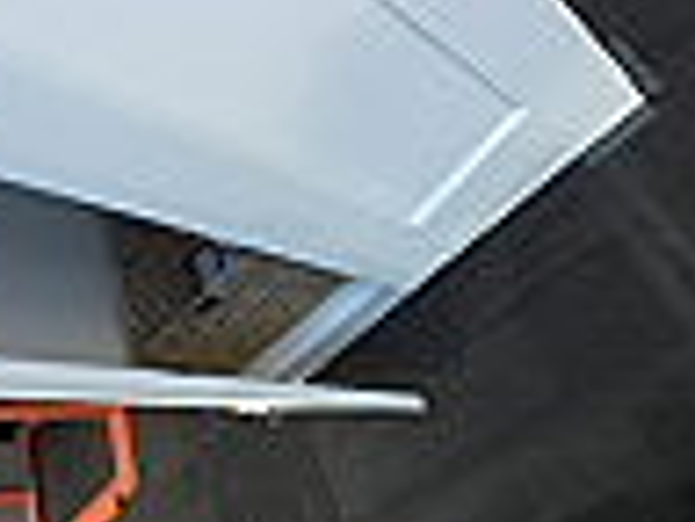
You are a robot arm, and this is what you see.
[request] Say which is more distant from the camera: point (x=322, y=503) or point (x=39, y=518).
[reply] I'd go with point (x=39, y=518).
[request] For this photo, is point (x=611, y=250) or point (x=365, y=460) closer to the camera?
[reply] Point (x=611, y=250) is in front.
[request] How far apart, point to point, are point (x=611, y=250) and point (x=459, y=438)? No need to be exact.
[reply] The distance is about 34 centimeters.
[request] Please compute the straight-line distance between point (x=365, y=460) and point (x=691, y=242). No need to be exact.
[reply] approx 57 centimeters
